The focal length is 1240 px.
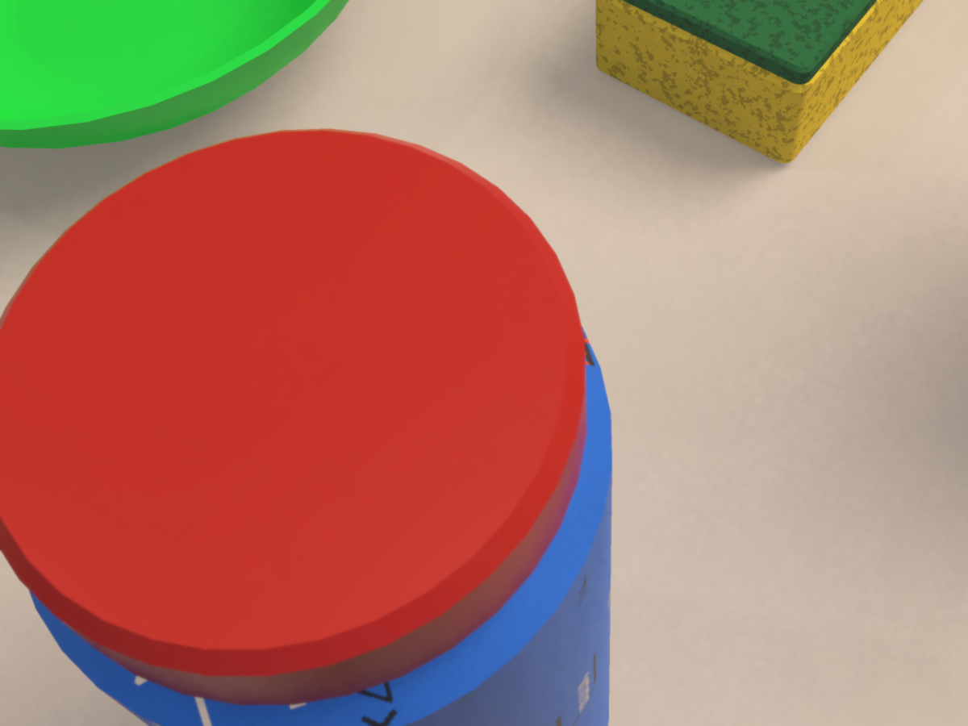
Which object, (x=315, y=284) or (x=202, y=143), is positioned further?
(x=202, y=143)

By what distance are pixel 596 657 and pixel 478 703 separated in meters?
0.048

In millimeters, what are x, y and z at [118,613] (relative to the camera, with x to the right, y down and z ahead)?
(-36, 24, 121)

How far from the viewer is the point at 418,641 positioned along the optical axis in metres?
0.123

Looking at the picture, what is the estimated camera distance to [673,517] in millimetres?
283

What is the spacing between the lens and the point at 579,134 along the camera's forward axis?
13.40 inches

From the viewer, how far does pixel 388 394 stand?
131mm

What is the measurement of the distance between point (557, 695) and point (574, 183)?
0.626ft

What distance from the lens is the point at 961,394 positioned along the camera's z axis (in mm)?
292

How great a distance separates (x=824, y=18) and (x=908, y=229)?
0.189ft

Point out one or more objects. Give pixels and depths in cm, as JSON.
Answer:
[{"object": "jar", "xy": [311, 445], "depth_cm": 12.9}]

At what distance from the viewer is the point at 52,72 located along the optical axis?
363 millimetres

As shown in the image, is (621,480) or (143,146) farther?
(143,146)

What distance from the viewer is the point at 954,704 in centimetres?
25.8

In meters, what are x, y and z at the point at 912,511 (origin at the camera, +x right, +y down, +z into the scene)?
(0.096, 0.033, 0.279)

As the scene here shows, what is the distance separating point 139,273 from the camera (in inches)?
5.56
